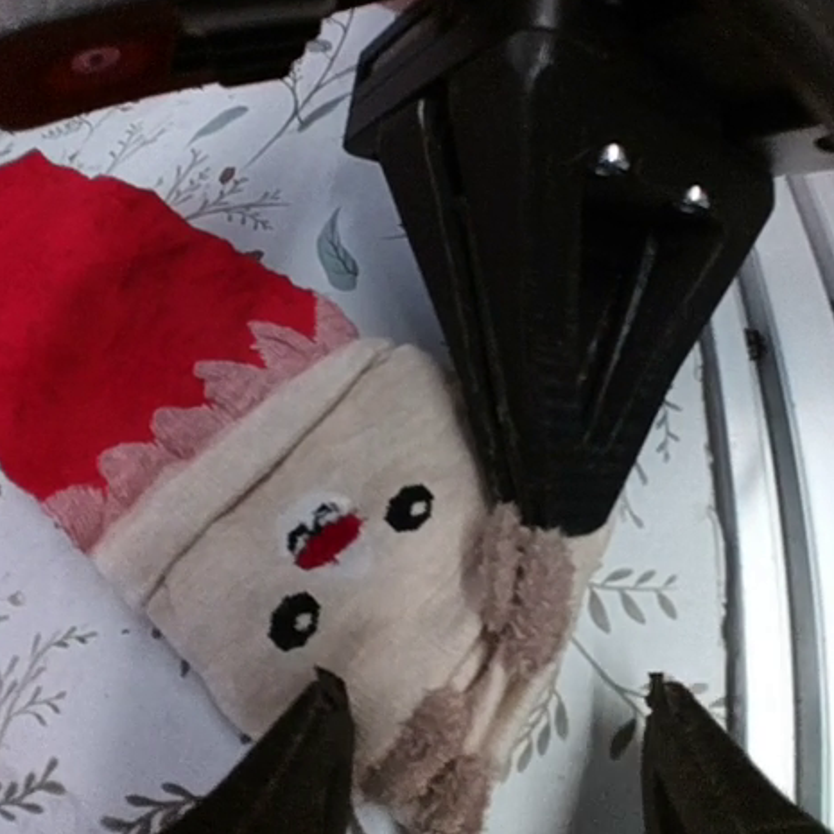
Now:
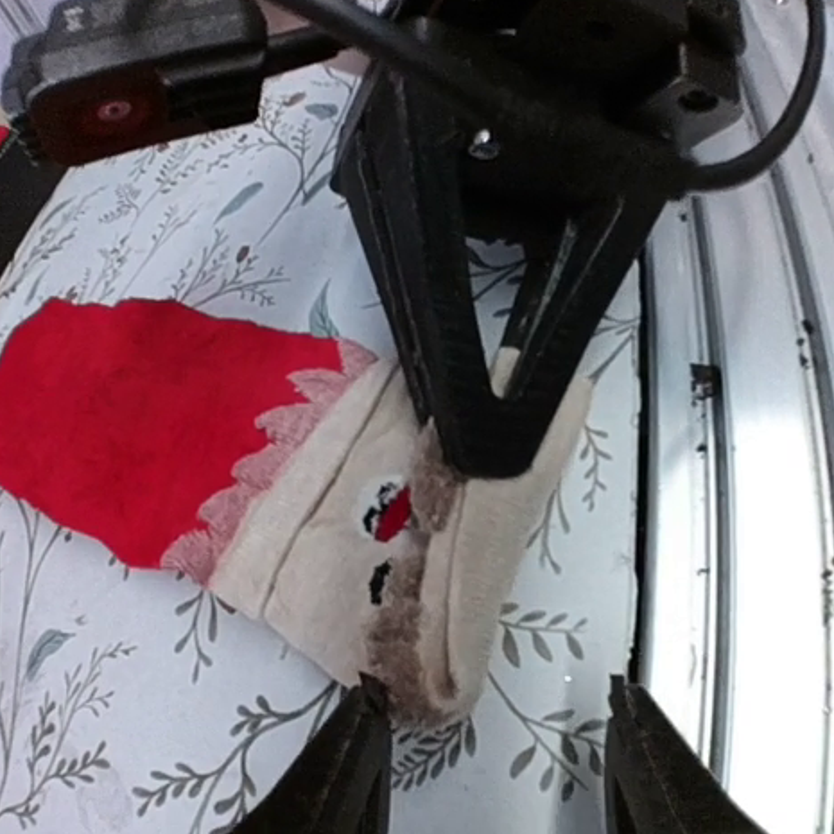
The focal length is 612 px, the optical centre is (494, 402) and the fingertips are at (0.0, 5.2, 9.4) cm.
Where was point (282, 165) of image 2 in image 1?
[272, 92]
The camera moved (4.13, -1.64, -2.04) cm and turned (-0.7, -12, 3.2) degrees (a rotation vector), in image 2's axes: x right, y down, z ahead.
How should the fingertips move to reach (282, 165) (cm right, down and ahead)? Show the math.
Match in image 1: (272, 92)
Lens distortion: too large to triangulate
Depth by eye ≈ 23.2 cm
Right of the camera ≈ -8.8 cm
Down from the camera ≈ -9.9 cm
Offset = (right, down, depth) - fingertips = (-8.8, -9.9, 23.2) - (0.0, 5.2, 9.4) = (-8.8, -15.1, 13.8) cm
Between the fingers? no
